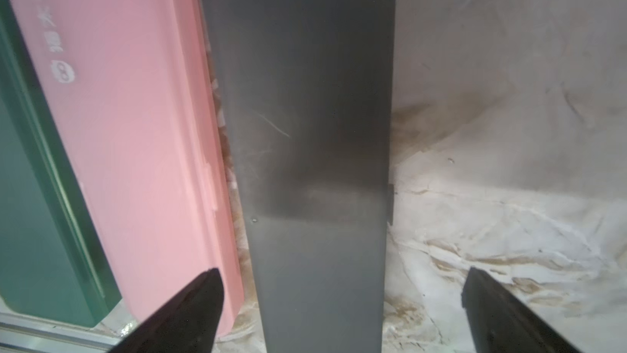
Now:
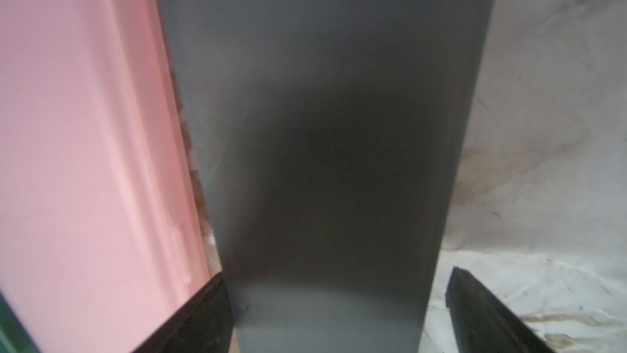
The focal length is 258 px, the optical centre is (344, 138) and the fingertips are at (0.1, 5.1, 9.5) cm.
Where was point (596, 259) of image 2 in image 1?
[544, 202]
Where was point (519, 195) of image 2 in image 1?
[467, 142]
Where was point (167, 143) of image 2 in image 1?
[204, 108]
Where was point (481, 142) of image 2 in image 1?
[429, 98]
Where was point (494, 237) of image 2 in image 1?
[452, 181]
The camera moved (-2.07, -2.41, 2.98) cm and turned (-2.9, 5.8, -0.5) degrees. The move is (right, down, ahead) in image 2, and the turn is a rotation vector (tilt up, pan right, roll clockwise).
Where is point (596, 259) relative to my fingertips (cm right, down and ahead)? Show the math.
In image 1: (544, 202)
Lens distortion: small
With the camera's turn undone = (544, 202) rotated by (2.9, -5.8, 0.5) degrees = (503, 186)
Parallax in x = 503 − 596 = -93 px
Pixels from centre = 503 − 344 = 159 px
Depth = (focal length × move right − pixels from centre × move ahead) ÷ parallax = (258 × (-2.07) − 159 × 2.98) ÷ (-93) = (-534.06 − 473.82) ÷ (-93) = -1007.88 ÷ (-93) = 10.8 cm
Right of the camera ≈ 10.6 cm
Down from the camera ≈ 4.8 cm
From the fingertips = (right, down, depth) − fingertips = (10.6, 4.8, 10.8) − (0.1, 5.1, 9.5) = (10.5, -0.3, 1.3) cm
Between the fingers? no
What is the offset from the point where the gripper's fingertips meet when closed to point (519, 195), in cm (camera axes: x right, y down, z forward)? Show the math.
In image 1: (467, 142)
Lens distortion: small
With the camera's turn undone = (467, 142) rotated by (2.9, -5.8, 0.5) degrees = (436, 130)
Parallax in x = 436 − 519 = -83 px
Pixels from centre = 436 − 344 = 92 px
Depth = (focal length × move right − pixels from centre × move ahead) ÷ parallax = (258 × (-2.07) − 92 × 2.98) ÷ (-83) = (-534.06 − 274.16) ÷ (-83) = -808.22 ÷ (-83) = 9.7 cm
Right of the camera = (x − centre x) × depth ÷ focal length = (519 − 344) × 9.7 ÷ 258 = 6.6 cm
Down from the camera = (y − centre y) × depth ÷ focal length = (195 − 138) × 9.7 ÷ 258 = 2.1 cm
From the fingertips = (right, down, depth) − fingertips = (6.6, 2.1, 9.7) − (0.1, 5.1, 9.5) = (6.5, -3.0, 0.2) cm
Between the fingers? no
